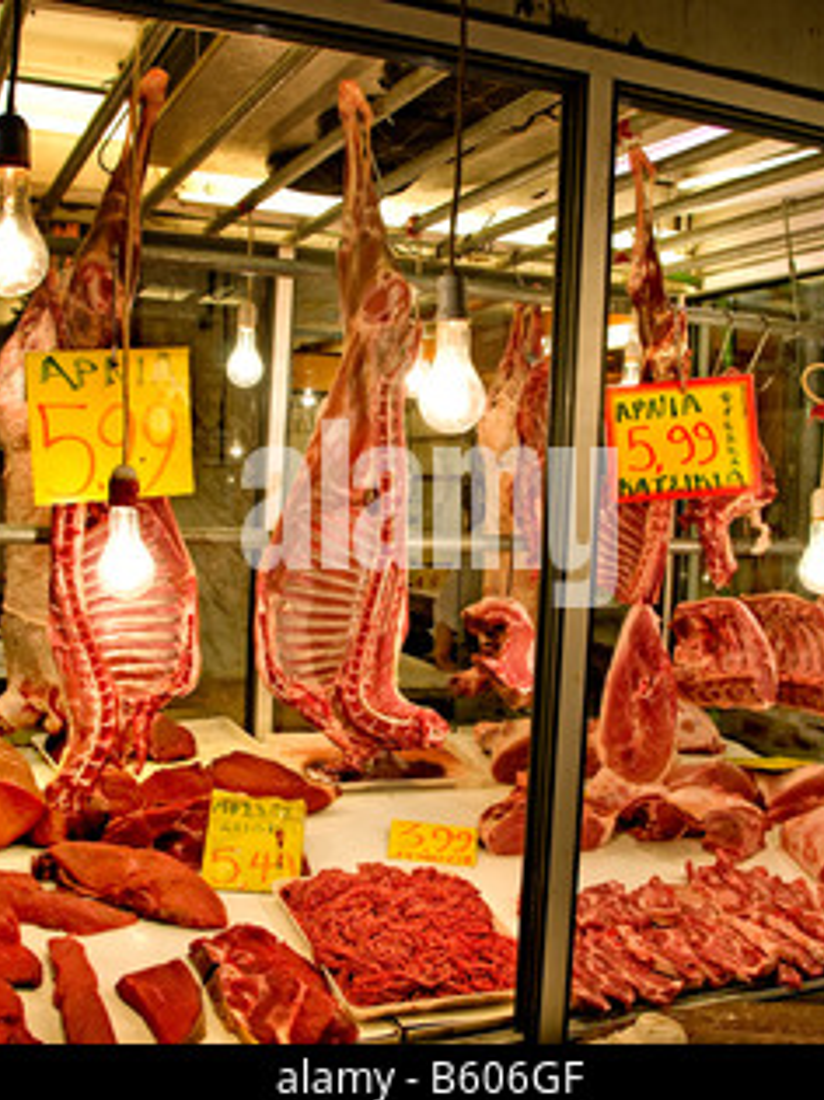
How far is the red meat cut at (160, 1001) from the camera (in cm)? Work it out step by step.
Opposite edges: (119, 998), (204, 998)
True span ≈ 20.3 cm
Apparent span = 204 − 119 = 85 px
Focal length ≈ 1120 px
Depth = focal length × true span / apparent span = 1120 × 20.3 / 85 = 267.5 cm
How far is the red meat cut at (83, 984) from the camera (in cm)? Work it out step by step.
Opposite edges: (63, 935), (92, 1045)
True span ≈ 26.9 cm
Apparent span = √((92 − 63)² + (1045 − 935)²) = 114 px
Depth = focal length × true span / apparent span = 1120 × 26.9 / 114 = 264.3 cm
